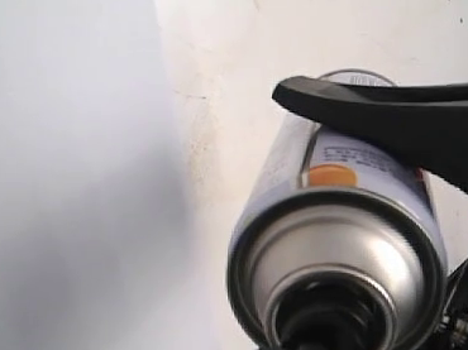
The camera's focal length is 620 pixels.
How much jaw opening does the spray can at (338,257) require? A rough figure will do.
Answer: Approximately 58 millimeters.
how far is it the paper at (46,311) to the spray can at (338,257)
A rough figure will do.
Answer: They're about 147 millimeters apart.
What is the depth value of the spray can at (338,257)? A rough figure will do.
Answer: 156 millimeters or so.
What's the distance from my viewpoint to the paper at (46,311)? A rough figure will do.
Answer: About 251 millimeters from the camera.
